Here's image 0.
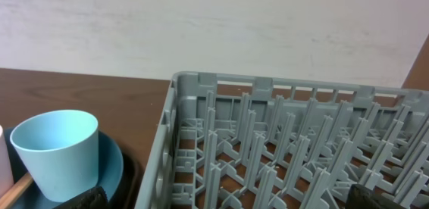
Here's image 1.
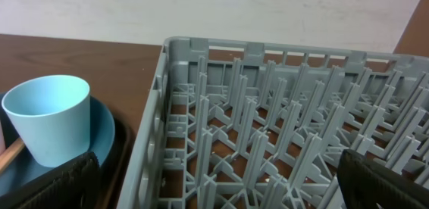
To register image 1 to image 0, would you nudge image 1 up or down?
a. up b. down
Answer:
b
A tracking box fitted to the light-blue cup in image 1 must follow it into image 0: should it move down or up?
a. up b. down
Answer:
b
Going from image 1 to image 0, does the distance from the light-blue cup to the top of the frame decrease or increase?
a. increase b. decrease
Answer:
a
